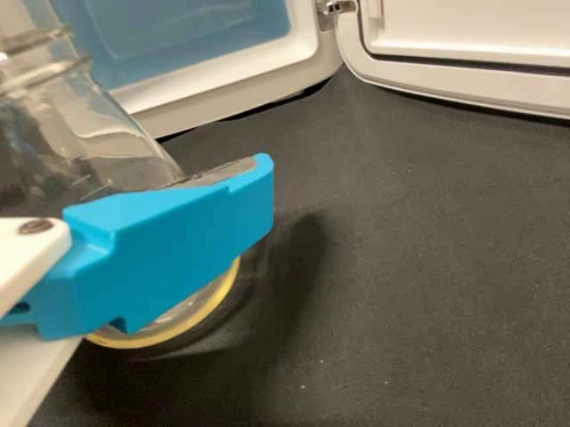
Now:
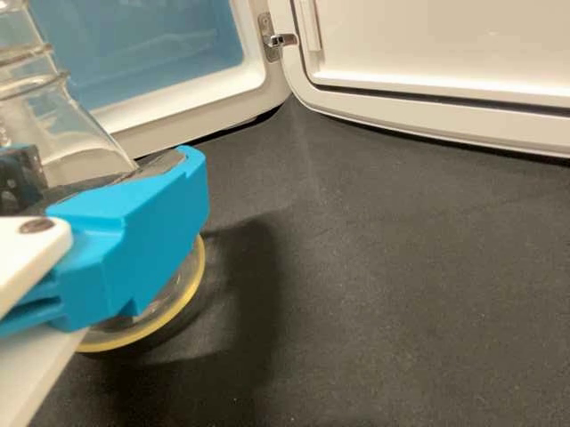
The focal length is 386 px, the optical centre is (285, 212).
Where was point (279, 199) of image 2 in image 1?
[340, 171]
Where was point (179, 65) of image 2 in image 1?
[223, 36]
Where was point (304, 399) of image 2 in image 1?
[402, 362]
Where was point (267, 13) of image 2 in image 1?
out of view
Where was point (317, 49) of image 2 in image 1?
[378, 16]
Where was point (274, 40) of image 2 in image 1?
[330, 7]
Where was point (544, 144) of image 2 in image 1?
out of view
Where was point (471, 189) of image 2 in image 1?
[550, 161]
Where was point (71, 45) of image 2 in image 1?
[117, 16]
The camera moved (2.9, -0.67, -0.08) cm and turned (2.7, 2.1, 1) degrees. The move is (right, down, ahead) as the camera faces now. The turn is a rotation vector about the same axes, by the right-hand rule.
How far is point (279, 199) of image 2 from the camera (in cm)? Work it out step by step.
Match in image 1: (340, 171)
Lens distortion: small
Corrected for the turn = (340, 171) rotated by (-2.7, -2.1, -1) degrees = (325, 189)
Shift in x = 325 - 279 = 46 px
Pixels from centre = 325 - 285 = 40 px
Depth = (focal length * move right - pixels from centre * move ahead) / shift = (386 * 2.9 - 40 * (-0.08)) / 46 = (1119.4 - (-3.2)) / 46 = 1122.6 / 46 = 24.4 cm
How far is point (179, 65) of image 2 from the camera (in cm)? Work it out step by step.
Match in image 1: (223, 36)
Lens distortion: small
Corrected for the turn = (223, 36) rotated by (-2.7, -2.1, -1) degrees = (207, 58)
Shift in x = 207 - 179 = 28 px
Pixels from centre = 207 - 285 = -78 px
Depth = (focal length * move right - pixels from centre * move ahead) / shift = (386 * 2.9 - (-78) * (-0.08)) / 28 = (1119.4 - 6.24) / 28 = 1113.16 / 28 = 39.8 cm
